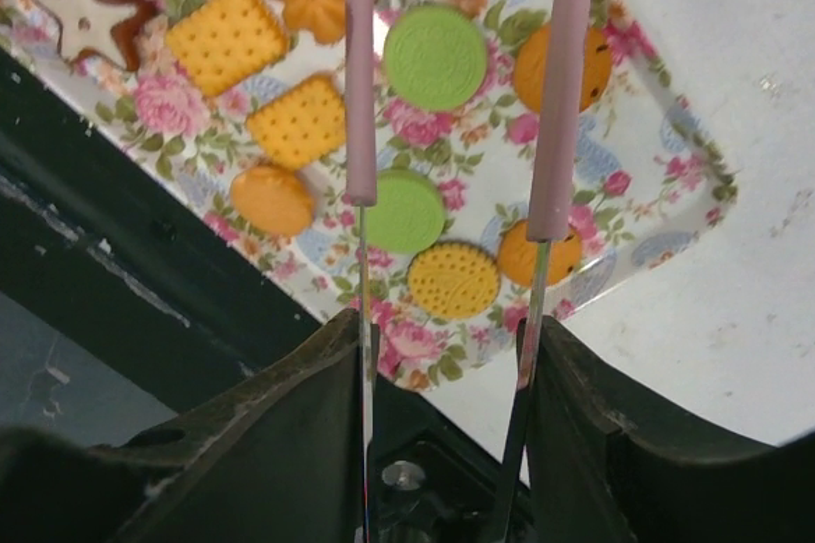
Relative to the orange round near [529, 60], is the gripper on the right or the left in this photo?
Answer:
left
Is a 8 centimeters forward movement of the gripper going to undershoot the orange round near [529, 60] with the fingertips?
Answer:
Yes
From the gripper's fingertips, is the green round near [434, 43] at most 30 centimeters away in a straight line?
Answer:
Yes
